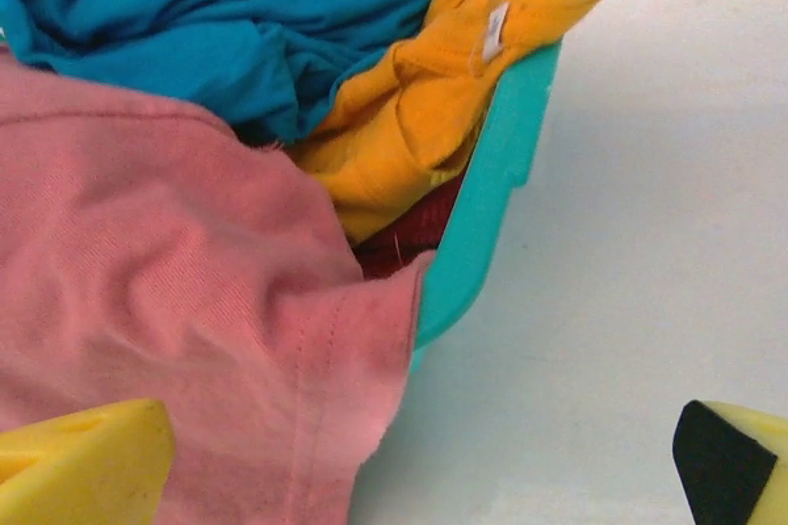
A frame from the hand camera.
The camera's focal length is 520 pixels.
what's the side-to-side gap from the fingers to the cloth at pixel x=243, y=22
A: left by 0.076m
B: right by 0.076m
A
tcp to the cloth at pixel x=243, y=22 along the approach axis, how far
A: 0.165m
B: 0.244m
A
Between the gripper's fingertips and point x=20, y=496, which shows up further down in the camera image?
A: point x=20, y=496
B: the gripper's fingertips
A
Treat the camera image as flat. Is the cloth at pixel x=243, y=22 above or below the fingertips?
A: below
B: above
B
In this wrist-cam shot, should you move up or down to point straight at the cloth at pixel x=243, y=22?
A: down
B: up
B
